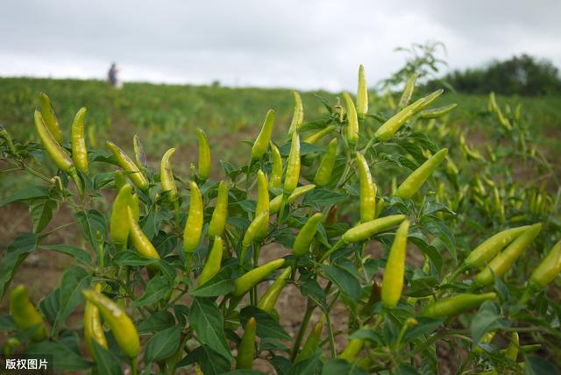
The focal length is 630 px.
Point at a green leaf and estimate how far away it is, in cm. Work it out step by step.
Location: (70, 293)
Edges: (55, 330), (81, 267)
Size in the image = √((81 − 55)² + (330 − 267)²) = 68 px
Actual size ≈ 4.8 cm
Depth = focal length × actual size / size in the image = 630 × 4.8 / 68 = 44.5 cm
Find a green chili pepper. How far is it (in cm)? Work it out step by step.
Location: (395, 268)
Edges: (388, 307), (404, 220)
Size in the image = √((404 − 388)² + (307 − 220)²) = 88 px
Actual size ≈ 6.2 cm
Depth = focal length × actual size / size in the image = 630 × 6.2 / 88 = 44.4 cm
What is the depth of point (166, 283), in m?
0.47
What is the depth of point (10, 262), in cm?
48.2
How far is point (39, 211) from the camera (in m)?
0.53
